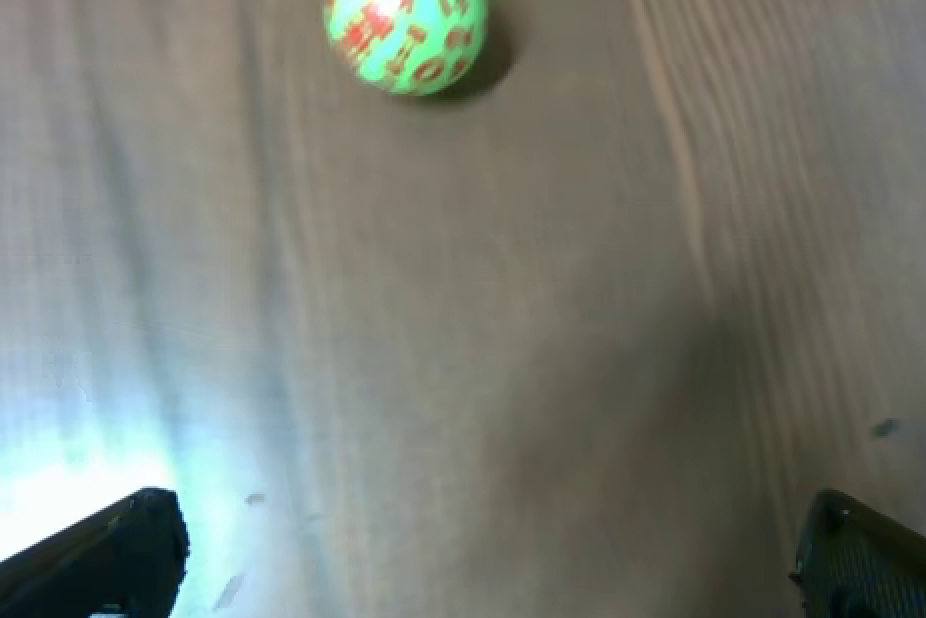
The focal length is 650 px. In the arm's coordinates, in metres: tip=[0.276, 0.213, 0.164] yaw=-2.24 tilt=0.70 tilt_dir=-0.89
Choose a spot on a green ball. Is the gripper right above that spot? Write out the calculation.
Green ball: pixel (407, 9)
Spot straight below the gripper: (398, 475)
Error right in the picture ≈ -0.007 m
Error up in the picture ≈ 0.173 m
Picture right, in the arm's axes = (cos(yaw), sin(yaw)) = (cos(-2.24), sin(-2.24)) = (-0.620, -0.784)
Picture up, in the arm's axes = (-sin(yaw), cos(yaw)) = (0.784, -0.620)
Move = error right · picture right + error up · picture up = -0.007 · (-0.620, -0.784) + 0.173 · (0.784, -0.620) = (0.140, -0.102) m
Target = tip + move = (0.276, 0.213) + (0.140, -0.102) = (0.416, 0.111) m
Distance to move = √(0.140² + (-0.102)²) = 0.173 m
Lined up (within 0.02 m)? 0.173 ≥ 0.02, so no
